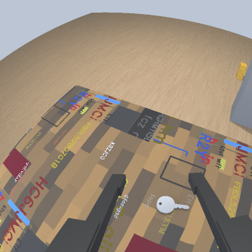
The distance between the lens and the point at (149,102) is 62.7 in.
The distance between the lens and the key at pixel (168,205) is 8.3 in.
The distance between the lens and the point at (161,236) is 7.3 in.
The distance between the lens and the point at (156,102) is 62.4 in.
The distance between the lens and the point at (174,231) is 7.3 in.
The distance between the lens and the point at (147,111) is 13.1 in.
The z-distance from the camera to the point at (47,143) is 12.1 in.
